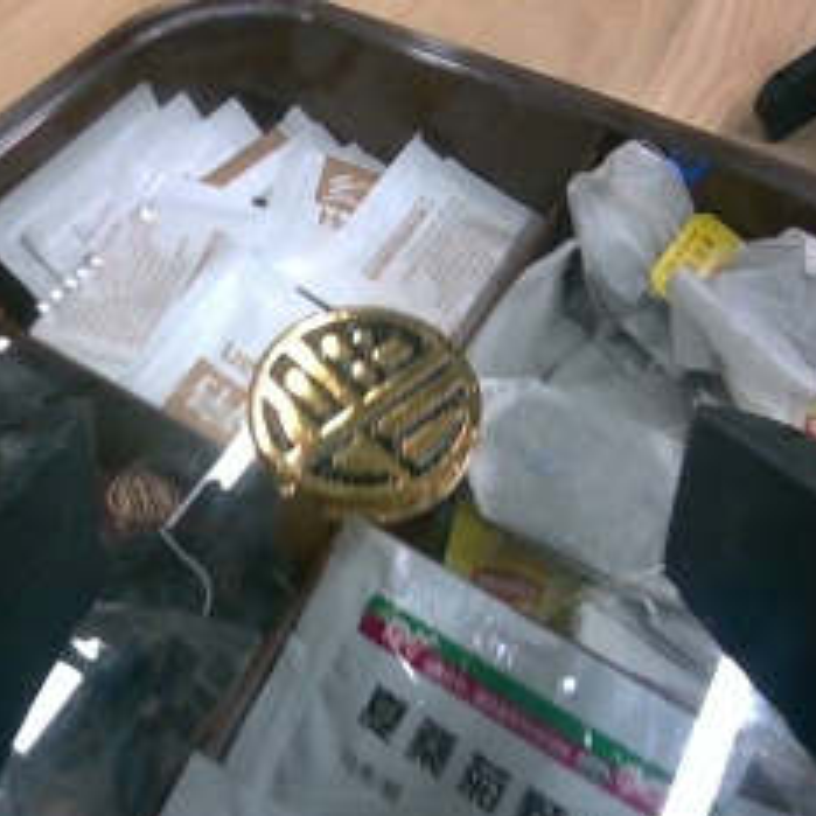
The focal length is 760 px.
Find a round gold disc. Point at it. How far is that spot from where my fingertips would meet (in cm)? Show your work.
Where the fingertips would meet: pixel (380, 471), depth ~ 11.4 cm
Round gold disc: pixel (362, 397), depth ~ 10.7 cm
Ahead = object depth - fingertip depth = 10.7 - 11.4 = -0.7 cm
Right of the fingertips ~ -0.3 cm
Down from the fingertips ~ -1.1 cm
Distance = sqrt(ahead**2 + right**2 + down**2) = sqrt((-0.7)**2 + (-0.3)**2 + (-1.1)**2) = 1.3 cm
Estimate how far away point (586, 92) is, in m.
0.190
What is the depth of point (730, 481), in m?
0.086
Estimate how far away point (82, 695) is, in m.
0.124
